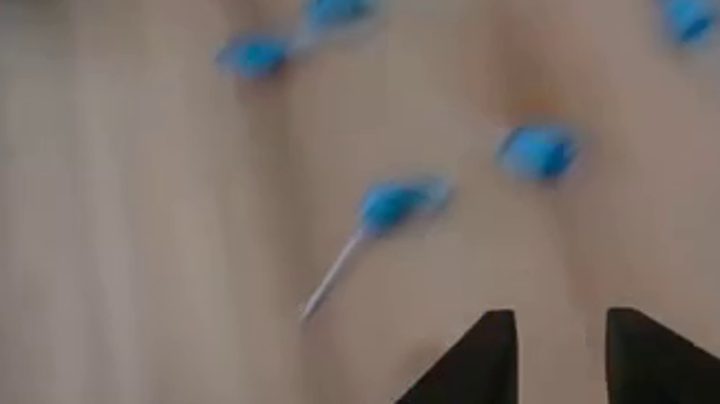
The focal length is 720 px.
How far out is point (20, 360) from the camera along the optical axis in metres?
0.441

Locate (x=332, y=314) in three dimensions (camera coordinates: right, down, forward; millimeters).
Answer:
(-12, 53, 344)

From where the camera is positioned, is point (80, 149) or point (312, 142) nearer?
point (312, 142)

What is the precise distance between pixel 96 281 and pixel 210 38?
15.0cm

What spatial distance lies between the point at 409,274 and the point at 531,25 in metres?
0.128

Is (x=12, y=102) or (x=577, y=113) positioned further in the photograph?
(x=12, y=102)

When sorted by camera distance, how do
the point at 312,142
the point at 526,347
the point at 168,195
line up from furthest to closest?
the point at 168,195
the point at 312,142
the point at 526,347

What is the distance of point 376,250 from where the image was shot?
0.340m

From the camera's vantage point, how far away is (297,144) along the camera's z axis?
377 mm

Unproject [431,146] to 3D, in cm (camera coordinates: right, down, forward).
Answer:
(3.5, -2.6, 33.7)

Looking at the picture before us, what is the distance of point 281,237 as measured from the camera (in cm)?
36.9

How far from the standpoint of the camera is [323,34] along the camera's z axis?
1.259 ft

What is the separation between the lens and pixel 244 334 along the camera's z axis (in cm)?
36.8

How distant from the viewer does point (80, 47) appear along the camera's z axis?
1.567ft

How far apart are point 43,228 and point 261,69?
0.170m

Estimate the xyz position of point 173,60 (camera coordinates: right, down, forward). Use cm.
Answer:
(-10.4, -8.1, 43.5)

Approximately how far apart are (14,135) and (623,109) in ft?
1.244

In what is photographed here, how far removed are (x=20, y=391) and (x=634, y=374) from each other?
0.426 meters

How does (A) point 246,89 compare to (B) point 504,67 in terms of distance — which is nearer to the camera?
(B) point 504,67

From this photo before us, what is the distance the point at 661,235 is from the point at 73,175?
13.37 inches

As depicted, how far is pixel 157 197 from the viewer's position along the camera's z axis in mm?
417

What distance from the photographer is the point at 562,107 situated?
308mm

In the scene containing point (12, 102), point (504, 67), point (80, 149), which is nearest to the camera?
point (504, 67)
